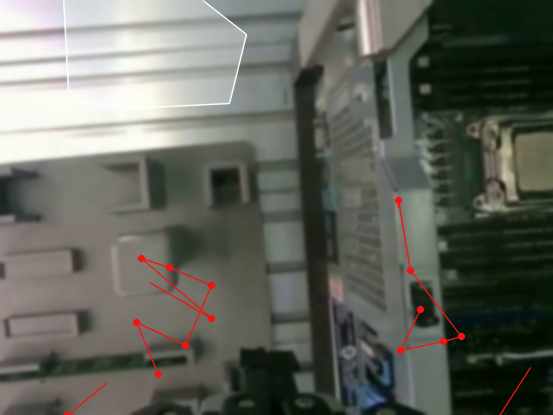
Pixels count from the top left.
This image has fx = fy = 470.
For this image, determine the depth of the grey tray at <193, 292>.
35.4 centimetres, roughly.
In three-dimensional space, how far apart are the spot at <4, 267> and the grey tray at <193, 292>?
14.2 centimetres or so.
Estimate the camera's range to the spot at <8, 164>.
Roughly 33.8 centimetres from the viewpoint.
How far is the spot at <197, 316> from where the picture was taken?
The spot at <197, 316> sits about 35.5 centimetres away.
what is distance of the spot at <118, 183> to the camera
It's roughly 34.8 centimetres from the lens.
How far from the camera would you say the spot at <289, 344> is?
Depth: 36.5 centimetres.
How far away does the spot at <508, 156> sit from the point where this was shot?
I'd say 36.3 centimetres.
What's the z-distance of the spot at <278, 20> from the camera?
Depth: 36.9 centimetres.
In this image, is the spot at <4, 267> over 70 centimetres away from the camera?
no
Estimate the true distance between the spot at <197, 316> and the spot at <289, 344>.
They're about 7.4 centimetres apart.
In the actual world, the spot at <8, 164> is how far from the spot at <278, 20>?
Roughly 23.8 centimetres in a straight line.
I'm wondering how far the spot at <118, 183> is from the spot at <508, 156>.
It comes to 29.6 centimetres.
